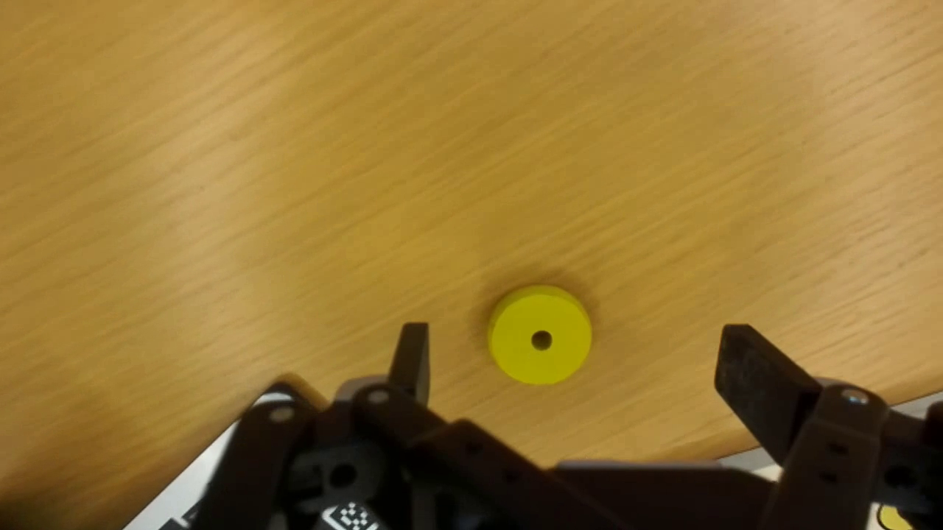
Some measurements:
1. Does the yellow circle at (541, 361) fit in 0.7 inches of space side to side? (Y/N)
N
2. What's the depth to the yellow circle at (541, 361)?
189 millimeters
